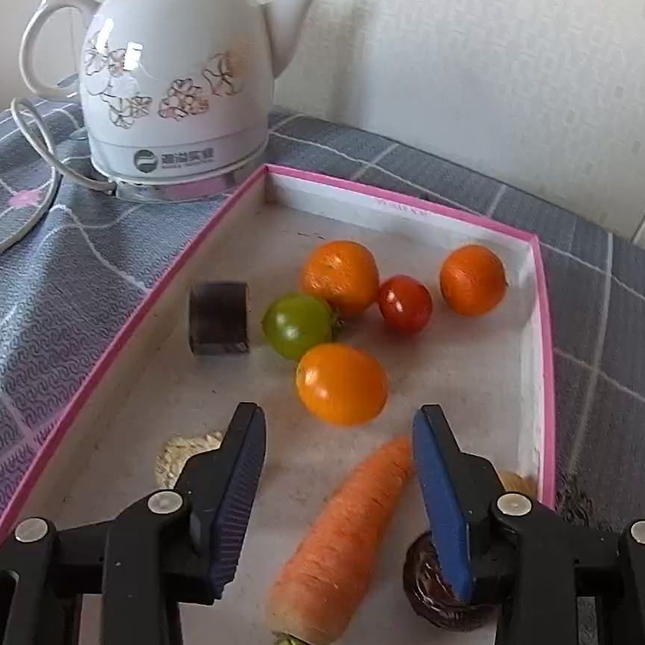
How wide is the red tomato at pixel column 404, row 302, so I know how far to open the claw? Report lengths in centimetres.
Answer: 2.9 centimetres.
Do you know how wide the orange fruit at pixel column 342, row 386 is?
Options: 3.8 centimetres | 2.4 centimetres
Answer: 3.8 centimetres
